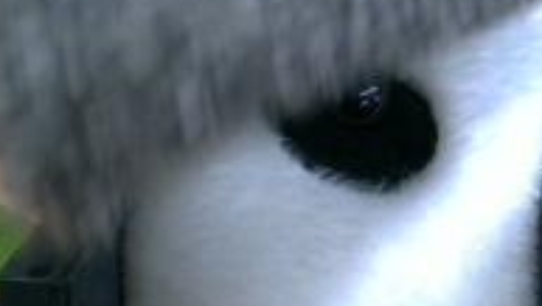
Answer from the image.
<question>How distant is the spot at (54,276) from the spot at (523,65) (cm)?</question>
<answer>8.0</answer>
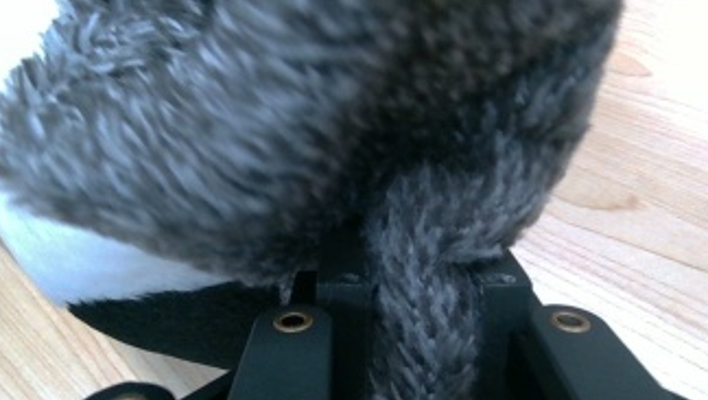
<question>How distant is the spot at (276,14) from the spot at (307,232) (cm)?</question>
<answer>3.8</answer>
